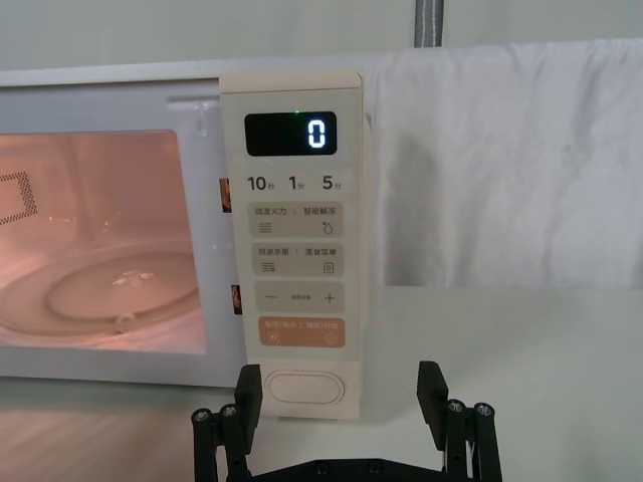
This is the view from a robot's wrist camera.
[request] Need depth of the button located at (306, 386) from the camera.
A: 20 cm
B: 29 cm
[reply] B
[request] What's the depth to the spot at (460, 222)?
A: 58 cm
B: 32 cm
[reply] A
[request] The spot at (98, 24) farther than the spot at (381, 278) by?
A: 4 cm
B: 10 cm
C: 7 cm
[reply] B
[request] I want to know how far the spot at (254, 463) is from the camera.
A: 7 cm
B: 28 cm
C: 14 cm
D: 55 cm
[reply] B
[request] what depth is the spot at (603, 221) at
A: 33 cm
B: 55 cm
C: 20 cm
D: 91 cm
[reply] B
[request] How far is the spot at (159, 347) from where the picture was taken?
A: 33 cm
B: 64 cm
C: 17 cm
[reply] A
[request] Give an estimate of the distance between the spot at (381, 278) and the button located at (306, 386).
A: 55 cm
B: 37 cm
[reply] B
